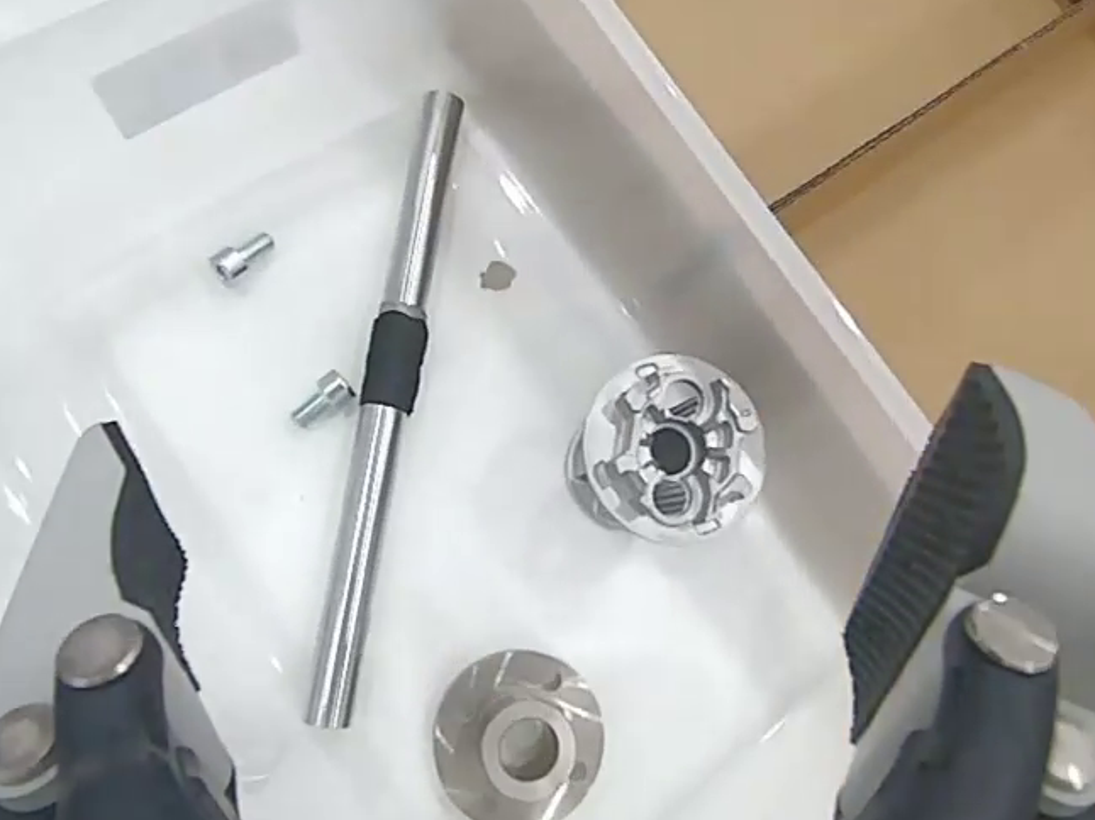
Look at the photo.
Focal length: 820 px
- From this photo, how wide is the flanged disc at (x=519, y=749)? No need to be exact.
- roughly 0.06m
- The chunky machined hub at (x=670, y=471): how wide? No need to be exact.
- roughly 0.06m
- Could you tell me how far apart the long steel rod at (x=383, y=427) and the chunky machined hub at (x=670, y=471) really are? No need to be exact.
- roughly 0.10m
